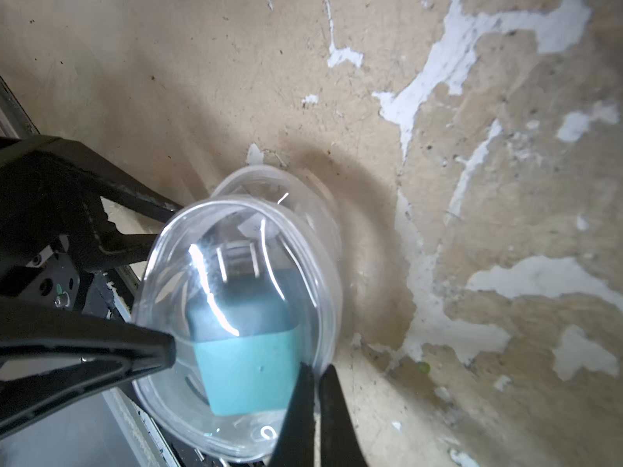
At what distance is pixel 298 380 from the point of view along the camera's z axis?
3.35 inches

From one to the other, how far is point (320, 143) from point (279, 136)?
0.022 m

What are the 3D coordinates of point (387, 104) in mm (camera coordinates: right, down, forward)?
(29, -46, 100)

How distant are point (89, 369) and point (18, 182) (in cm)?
8.3

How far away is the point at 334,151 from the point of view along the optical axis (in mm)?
112

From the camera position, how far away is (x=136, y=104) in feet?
0.577

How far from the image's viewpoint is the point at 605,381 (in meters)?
0.079

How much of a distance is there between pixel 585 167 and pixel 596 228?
0.055ft

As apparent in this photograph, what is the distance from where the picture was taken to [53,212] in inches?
5.40

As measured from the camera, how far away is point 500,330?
0.296 feet

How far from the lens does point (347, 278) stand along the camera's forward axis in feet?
0.379

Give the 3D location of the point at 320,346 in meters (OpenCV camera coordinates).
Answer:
(0.003, 0.037, 0.091)

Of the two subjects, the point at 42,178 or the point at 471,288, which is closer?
the point at 471,288

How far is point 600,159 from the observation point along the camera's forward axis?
0.244 feet

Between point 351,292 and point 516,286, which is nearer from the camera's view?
point 516,286

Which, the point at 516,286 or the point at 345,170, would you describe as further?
the point at 345,170

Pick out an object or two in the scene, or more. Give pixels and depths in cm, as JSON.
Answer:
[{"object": "teal plug", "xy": [250, 375], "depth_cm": 9.4}]

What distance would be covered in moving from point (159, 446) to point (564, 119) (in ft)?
0.956
